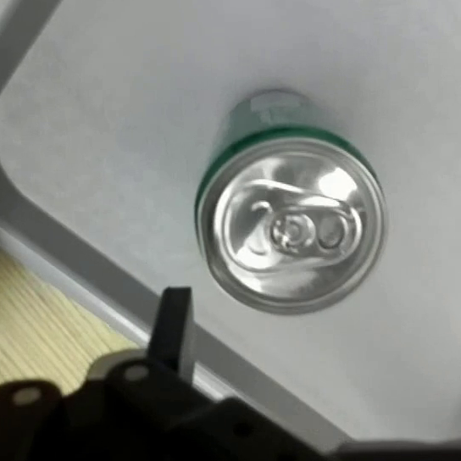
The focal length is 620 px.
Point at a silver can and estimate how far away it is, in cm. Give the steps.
Pixel: (289, 193)
Edge pixels: (206, 174), (382, 241)
Size in the image = √((382 − 206)² + (241 − 174)²) = 188 px
True size ≈ 5.4 cm
Distance from the camera = focal length × true size / size in the image = 620 × 5.4 / 188 = 17.8 cm
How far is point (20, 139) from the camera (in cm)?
27.5
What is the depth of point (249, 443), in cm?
8.7
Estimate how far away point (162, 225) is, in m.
0.29
